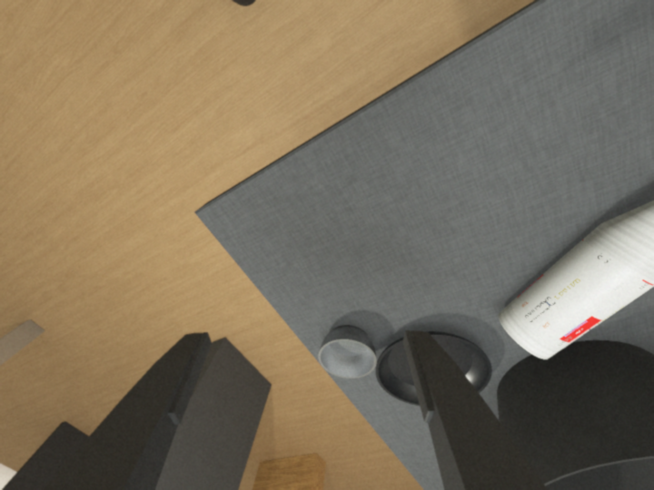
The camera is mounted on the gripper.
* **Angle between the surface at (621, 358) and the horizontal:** 75°
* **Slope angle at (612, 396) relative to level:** 79°
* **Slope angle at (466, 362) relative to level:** 0°
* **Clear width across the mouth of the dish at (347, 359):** 2 in
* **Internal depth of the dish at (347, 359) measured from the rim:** 1 in
